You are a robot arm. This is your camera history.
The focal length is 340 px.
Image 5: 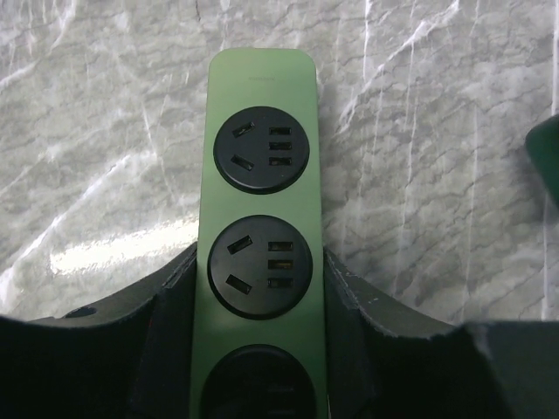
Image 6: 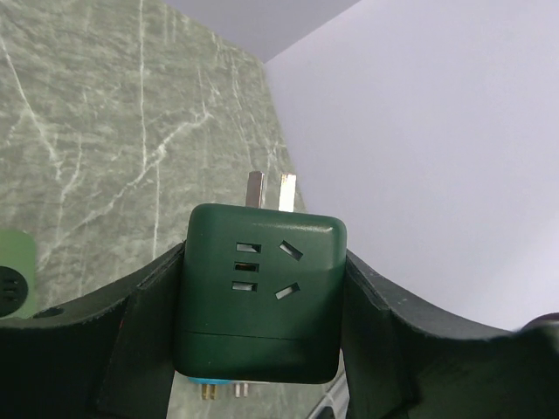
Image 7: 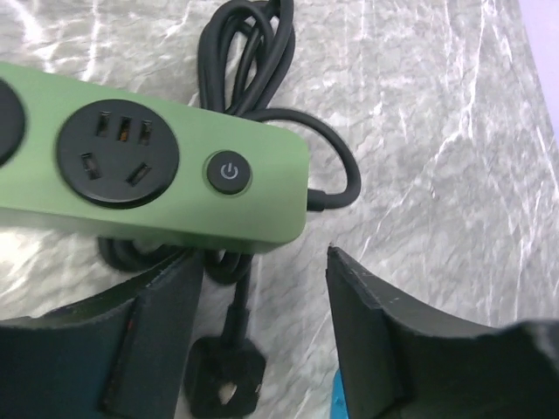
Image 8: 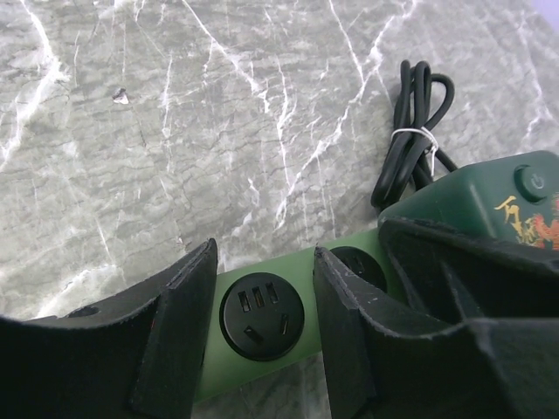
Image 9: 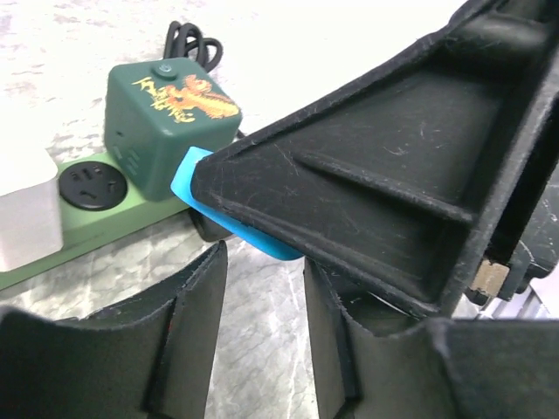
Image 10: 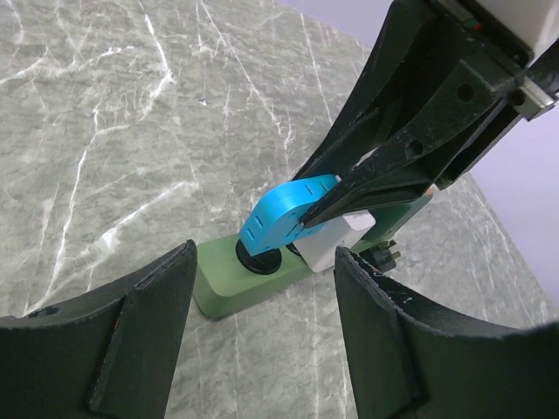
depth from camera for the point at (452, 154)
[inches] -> Depth: 6.8 inches.
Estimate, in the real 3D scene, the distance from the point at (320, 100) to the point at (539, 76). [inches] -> Close to 14.8 inches.
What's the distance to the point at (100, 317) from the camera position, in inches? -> Around 2.8 inches.
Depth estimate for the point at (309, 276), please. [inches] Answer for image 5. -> I'd say 4.7 inches.
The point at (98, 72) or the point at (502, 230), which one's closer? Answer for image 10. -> Looks like the point at (98, 72).
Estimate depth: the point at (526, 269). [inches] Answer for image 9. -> 3.4 inches, roughly.
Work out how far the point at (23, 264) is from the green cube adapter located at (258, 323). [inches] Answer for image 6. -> I'd say 9.2 inches.
